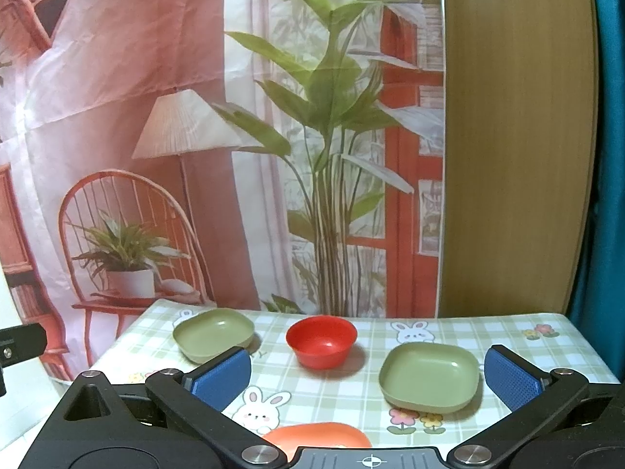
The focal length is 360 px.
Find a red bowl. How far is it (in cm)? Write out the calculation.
Position in the image: (321, 340)
Endpoints: (290, 346), (356, 338)
Apparent size = sqrt((356 - 290)**2 + (346 - 338)**2) = 66 px
Real size ~ 11.2 cm
Depth = focal length * real size / apparent size = 360 * 11.2 / 66 = 61.1 cm
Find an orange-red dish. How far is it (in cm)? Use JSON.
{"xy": [317, 436], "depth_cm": 41.0}
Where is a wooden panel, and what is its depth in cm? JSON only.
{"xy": [515, 143], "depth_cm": 62.5}
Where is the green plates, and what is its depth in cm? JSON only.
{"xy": [214, 332], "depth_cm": 65.7}
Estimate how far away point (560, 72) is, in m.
0.546
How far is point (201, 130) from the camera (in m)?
0.602
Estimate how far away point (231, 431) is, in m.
0.062
